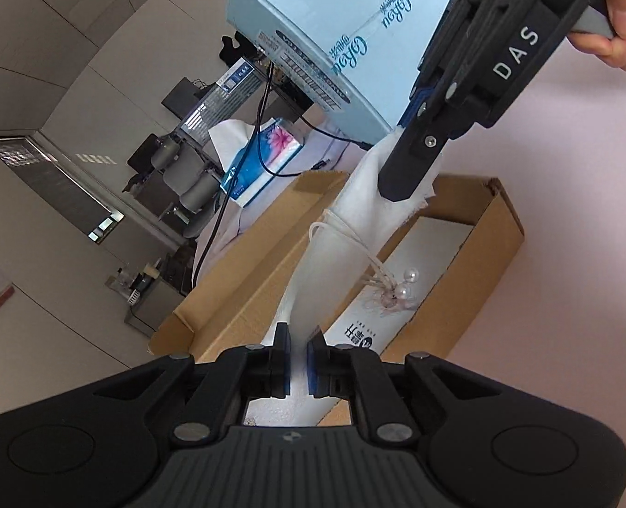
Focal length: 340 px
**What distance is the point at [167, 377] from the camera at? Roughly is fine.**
8 cm.

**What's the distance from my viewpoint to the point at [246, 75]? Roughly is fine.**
235 cm.

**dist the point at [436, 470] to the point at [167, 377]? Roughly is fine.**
7 cm.

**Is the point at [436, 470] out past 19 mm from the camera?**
Yes.

